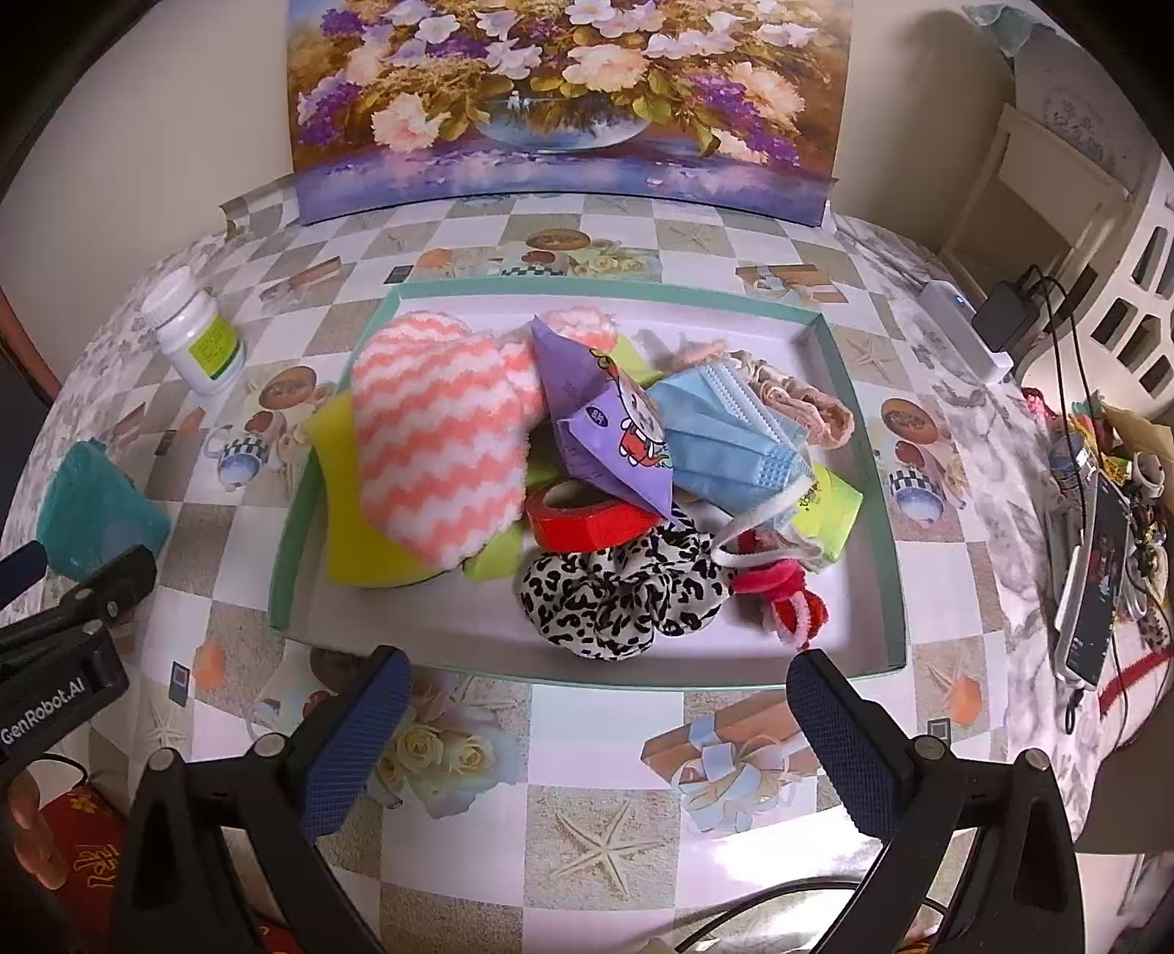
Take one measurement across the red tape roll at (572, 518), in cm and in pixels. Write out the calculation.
Real size ≈ 5.0 cm
Edge pixels: (529, 518), (655, 512)
Size in pixels = sqrt((655 - 529)^2 + (518 - 512)^2) = 126 px
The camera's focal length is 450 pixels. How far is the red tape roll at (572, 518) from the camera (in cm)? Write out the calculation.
Depth = focal length * real size / size in pixels = 450 * 5.0 / 126 = 17.9 cm
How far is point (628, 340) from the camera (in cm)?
26.8
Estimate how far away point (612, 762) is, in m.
0.172
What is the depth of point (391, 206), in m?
0.367
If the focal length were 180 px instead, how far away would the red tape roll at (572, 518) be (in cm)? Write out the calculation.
Depth = focal length * real size / size in pixels = 180 * 5.0 / 126 = 7.1 cm
